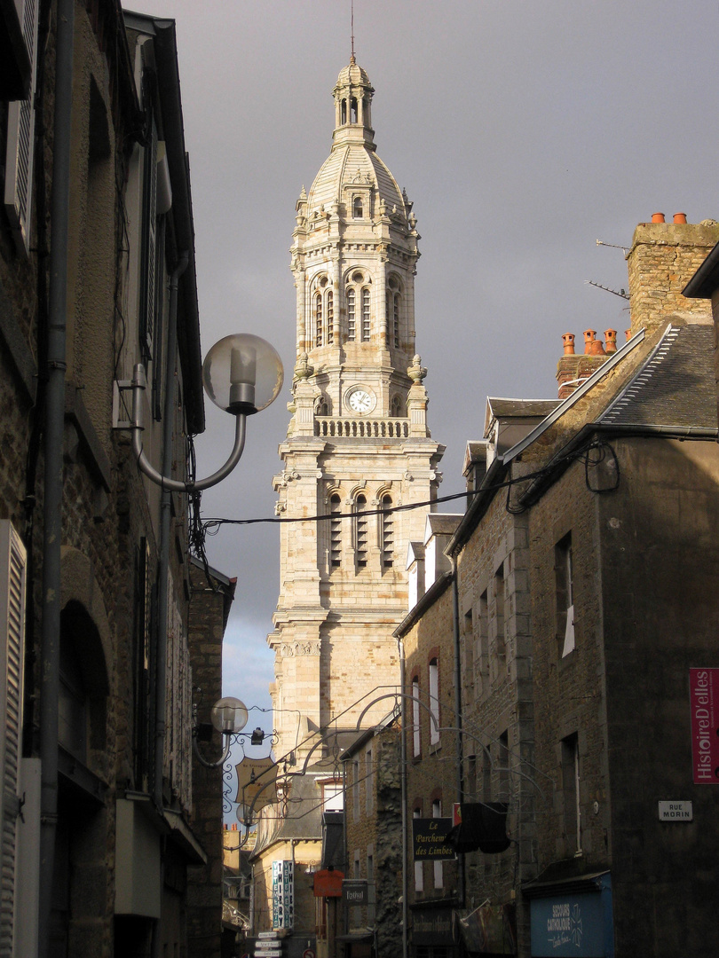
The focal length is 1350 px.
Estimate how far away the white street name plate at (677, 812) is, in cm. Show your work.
Opposite edges: (658, 811), (692, 811)
Real span ≈ 37.9 cm
Apparent span = 692 - 658 = 34 px
Depth = focal length × real span / apparent span = 1350 × 37.9 / 34 = 1504.9 cm
